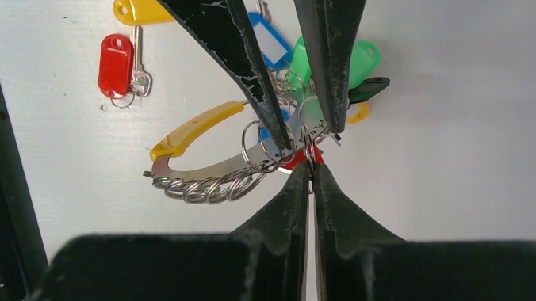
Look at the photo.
Pick the item nearer the photo's right edge: the yellow-tagged key at (138, 9) or the blue tag at (276, 50)?
the blue tag
If you number the objects in this photo along a horizontal line so that the blue tag at (276, 50) gets a smaller number than the red tag at (115, 72), do you start counting from the right or left?
right
